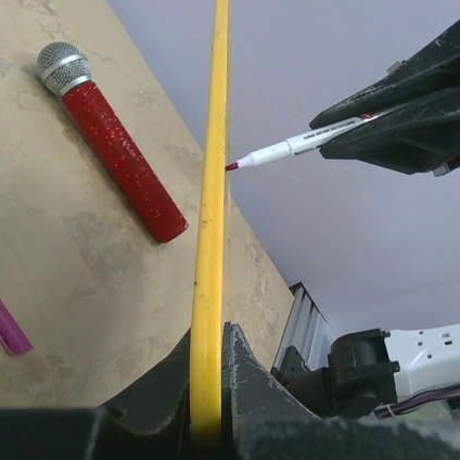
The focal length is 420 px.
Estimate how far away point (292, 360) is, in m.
0.617
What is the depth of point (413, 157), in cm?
25.7
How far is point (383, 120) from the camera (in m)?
0.220
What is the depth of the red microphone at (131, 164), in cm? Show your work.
Actual size ≈ 22.6 cm
Edges: (47, 47), (180, 232)
Size in pixels = √((180 − 47)² + (232 − 47)²) = 228 px
Depth = focal length × actual size ÷ size in pixels = 420 × 22.6 ÷ 228 = 41.6 cm
